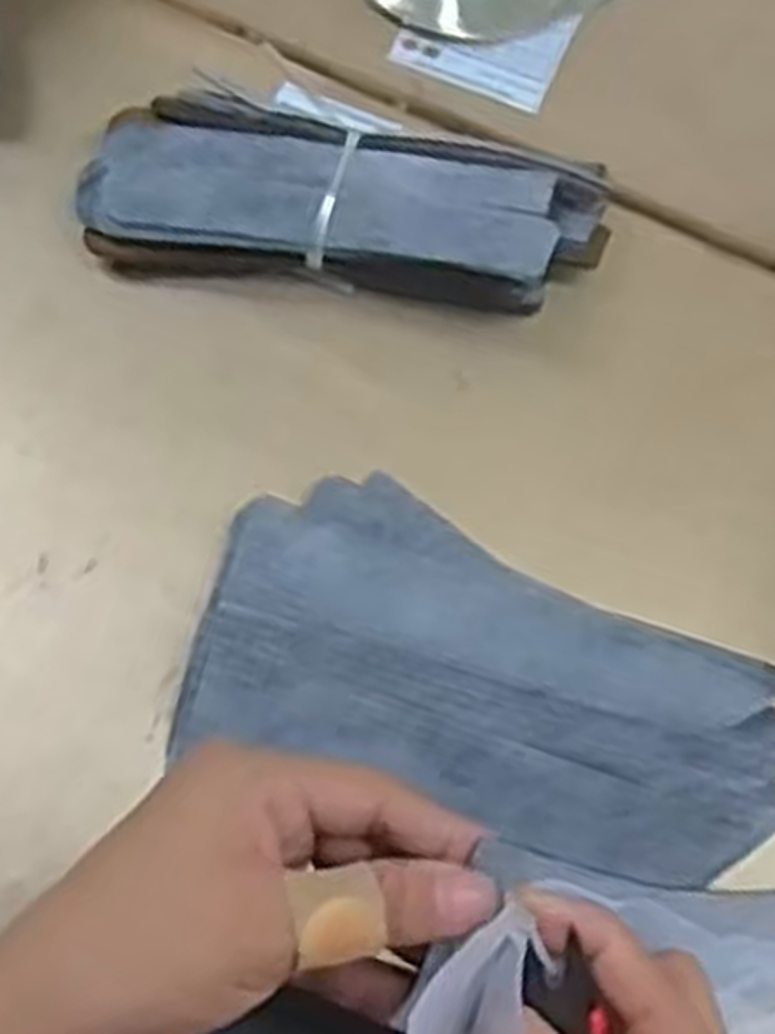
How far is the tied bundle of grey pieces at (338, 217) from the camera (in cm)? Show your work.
Endpoints: (79, 174), (608, 234)
Actual size ~ 21.6 cm
Size in the image = sqrt((608 - 79)**2 + (234 - 174)**2) = 532 px
Focal length ~ 1400 px
Distance = focal length * actual size / size in the image = 1400 * 21.6 / 532 = 56.8 cm
